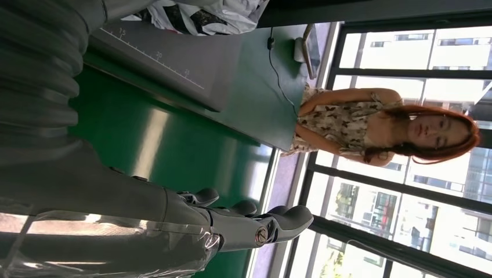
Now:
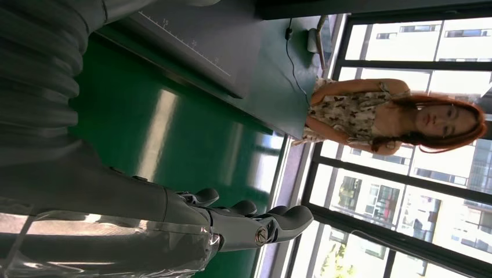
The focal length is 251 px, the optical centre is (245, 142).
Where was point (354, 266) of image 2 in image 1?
[353, 274]
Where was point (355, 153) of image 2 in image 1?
[351, 161]
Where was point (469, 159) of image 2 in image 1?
[465, 166]
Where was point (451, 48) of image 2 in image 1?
[444, 57]
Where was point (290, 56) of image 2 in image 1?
[275, 66]
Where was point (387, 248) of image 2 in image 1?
[384, 258]
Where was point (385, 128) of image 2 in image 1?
[377, 138]
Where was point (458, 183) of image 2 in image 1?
[455, 189]
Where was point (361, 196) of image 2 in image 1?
[359, 203]
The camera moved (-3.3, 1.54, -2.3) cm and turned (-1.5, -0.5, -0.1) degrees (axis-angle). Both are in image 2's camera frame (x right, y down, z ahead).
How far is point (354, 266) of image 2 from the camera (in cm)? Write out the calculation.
Match in image 1: (353, 274)
Lens distortion: small
Without the rotation = (353, 274) rotated by (1.5, 0.5, 0.1) degrees = (354, 266)
Parallax in x = 354 − 354 = 0 px, too small to triangulate
Depth ≈ 260.2 cm
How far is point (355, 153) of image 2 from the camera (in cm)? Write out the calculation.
Match in image 1: (351, 161)
Lens distortion: small
Without the rotation = (351, 161) rotated by (1.5, 0.5, 0.1) degrees = (353, 155)
Parallax in x = 353 − 355 = -2 px, too small to triangulate
Depth ≈ 279.0 cm
